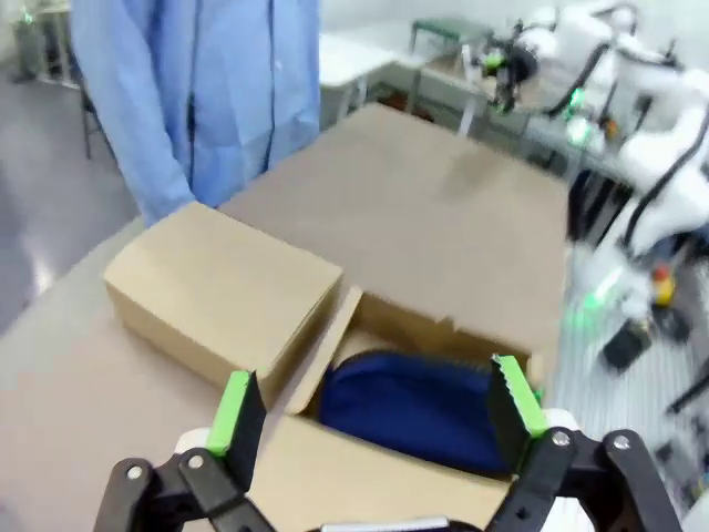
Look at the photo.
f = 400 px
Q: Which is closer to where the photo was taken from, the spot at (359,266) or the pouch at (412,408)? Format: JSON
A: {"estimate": "pouch at (412,408)"}
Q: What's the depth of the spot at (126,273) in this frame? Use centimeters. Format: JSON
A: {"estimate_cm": 42.6}
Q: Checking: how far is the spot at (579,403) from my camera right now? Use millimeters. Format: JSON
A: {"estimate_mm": 640}
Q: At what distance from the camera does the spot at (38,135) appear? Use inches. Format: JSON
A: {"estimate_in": 88.6}
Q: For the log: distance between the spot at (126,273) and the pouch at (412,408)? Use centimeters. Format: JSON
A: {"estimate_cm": 35.8}
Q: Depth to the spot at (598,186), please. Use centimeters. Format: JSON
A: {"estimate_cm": 175.4}
